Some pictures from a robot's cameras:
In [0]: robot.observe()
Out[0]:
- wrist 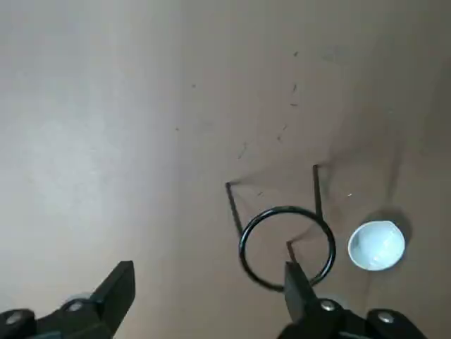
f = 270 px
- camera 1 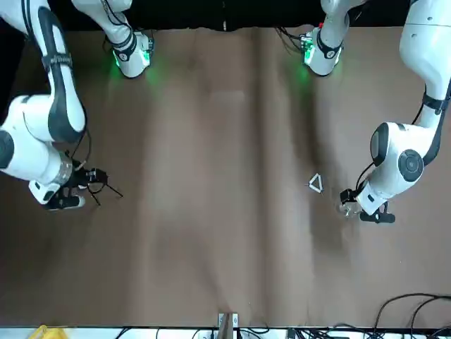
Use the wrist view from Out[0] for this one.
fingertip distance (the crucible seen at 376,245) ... 27.2 cm
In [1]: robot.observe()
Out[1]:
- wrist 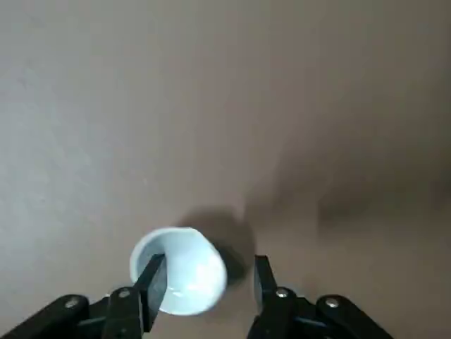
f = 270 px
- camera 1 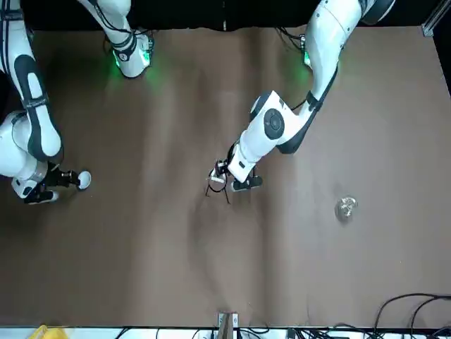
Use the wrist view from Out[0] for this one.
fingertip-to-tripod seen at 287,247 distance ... 23.2 cm
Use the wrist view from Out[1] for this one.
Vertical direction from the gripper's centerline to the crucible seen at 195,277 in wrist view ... down
